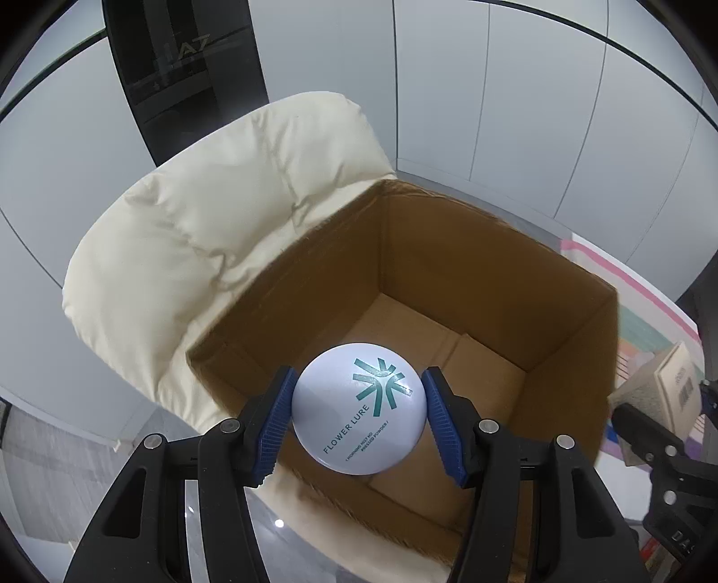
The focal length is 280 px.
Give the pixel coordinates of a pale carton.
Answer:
(673, 381)

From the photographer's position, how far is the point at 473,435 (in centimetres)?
7.4

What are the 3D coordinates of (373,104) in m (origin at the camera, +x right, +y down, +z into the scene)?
(0.072, -0.884, 0.992)

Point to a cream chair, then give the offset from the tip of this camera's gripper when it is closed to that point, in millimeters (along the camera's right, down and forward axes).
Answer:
[216,215], offset (-171, -141, 161)

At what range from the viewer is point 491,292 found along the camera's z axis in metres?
0.312

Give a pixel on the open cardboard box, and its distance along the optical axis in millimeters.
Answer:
[449, 251], 311 millimeters

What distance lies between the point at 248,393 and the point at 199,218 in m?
0.212

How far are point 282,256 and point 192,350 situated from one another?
107 mm

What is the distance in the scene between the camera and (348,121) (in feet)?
1.163

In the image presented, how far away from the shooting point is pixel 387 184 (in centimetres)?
29.0

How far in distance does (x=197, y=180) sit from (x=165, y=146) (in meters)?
0.407

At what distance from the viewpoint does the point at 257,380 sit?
281mm

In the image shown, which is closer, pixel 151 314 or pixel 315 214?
pixel 151 314

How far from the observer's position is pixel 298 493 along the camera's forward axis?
0.697ft

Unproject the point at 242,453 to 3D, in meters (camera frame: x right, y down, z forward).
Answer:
(-0.034, 0.045, 0.068)

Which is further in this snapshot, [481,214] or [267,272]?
[481,214]

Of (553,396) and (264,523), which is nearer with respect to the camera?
(553,396)

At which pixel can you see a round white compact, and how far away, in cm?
(359, 413), 10.4 cm

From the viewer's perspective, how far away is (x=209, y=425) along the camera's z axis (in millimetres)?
257

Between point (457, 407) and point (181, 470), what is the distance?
0.096 meters

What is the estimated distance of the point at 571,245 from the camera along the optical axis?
457 millimetres
